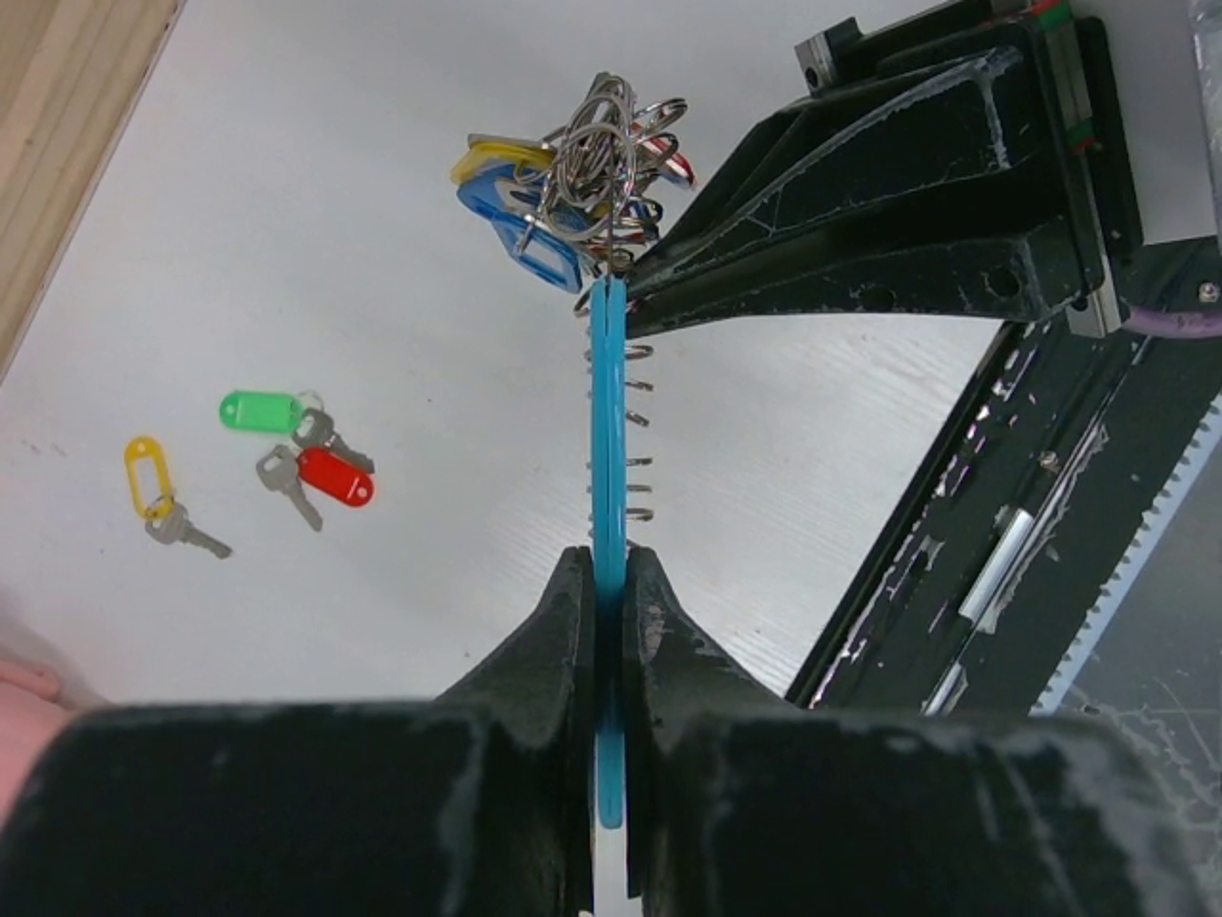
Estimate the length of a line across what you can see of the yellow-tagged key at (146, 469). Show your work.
True size ≈ 4.8 cm
Opposite edges: (139, 439), (159, 518)
Size in the image = √((159 − 139)² + (518 − 439)²) = 81 px
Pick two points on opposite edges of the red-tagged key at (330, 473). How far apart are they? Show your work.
True size ≈ 4.7 cm
Opposite edges: (298, 457), (371, 495)
Size in the image = √((371 − 298)² + (495 − 457)²) = 82 px
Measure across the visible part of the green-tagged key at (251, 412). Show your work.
True size ≈ 4.8 cm
Opposite edges: (220, 412), (300, 412)
Size in the image = 300 − 220 = 80 px
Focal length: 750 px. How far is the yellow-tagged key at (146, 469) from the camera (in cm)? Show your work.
Depth = focal length × true size ÷ size in the image = 750 × 4.8 ÷ 81 = 44.4 cm
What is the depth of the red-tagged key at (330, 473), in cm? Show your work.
Depth = focal length × true size ÷ size in the image = 750 × 4.7 ÷ 82 = 43.0 cm
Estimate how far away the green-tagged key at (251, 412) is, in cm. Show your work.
Depth = focal length × true size ÷ size in the image = 750 × 4.8 ÷ 80 = 45.0 cm
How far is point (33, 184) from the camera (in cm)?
38.5
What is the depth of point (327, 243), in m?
0.42
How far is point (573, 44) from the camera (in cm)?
41.4
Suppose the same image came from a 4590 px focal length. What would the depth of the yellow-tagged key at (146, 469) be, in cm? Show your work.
Depth = focal length × true size ÷ size in the image = 4590 × 4.8 ÷ 81 = 272.0 cm
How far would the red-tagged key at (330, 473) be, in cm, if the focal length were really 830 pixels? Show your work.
Depth = focal length × true size ÷ size in the image = 830 × 4.7 ÷ 82 = 47.6 cm
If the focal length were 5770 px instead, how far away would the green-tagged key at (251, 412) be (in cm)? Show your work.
Depth = focal length × true size ÷ size in the image = 5770 × 4.8 ÷ 80 = 346.2 cm
